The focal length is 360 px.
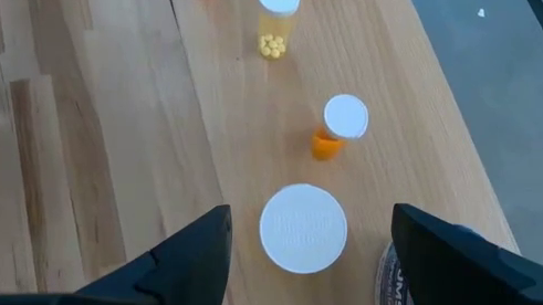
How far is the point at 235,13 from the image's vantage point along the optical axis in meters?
0.286

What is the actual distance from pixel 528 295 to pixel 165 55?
0.437 m

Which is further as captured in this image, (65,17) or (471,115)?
(471,115)

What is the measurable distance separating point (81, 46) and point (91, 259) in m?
0.244

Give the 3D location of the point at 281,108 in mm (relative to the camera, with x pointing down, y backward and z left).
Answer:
(-32, -267, -8)

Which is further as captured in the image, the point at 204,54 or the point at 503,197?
the point at 503,197

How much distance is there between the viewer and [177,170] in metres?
0.401

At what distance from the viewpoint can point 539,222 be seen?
129.0 centimetres

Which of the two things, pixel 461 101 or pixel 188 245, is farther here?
pixel 461 101

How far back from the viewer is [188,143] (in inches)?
16.14

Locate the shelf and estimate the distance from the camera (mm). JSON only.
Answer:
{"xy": [222, 157], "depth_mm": 254}

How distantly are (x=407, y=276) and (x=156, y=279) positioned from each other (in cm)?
6.6

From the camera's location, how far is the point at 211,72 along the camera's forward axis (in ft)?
0.888

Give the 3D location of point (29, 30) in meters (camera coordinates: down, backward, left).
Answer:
(-0.144, -0.428, 0.285)

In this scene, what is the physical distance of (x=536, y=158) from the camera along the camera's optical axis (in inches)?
53.50

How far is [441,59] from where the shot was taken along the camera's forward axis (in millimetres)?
1445

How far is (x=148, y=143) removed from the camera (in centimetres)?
40.5

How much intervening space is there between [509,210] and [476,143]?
27.7cm
